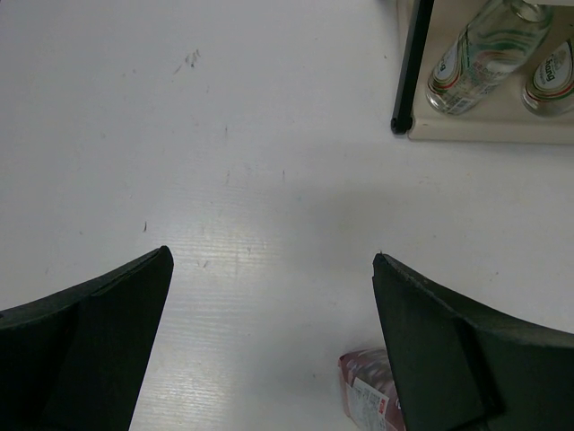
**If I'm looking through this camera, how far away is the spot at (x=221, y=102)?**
42.4cm

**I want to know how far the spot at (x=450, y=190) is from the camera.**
41.6cm

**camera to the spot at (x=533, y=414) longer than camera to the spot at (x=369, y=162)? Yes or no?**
no

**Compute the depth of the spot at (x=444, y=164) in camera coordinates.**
42.2cm

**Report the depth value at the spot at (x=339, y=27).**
45.5cm

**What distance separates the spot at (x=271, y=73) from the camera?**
43.6cm

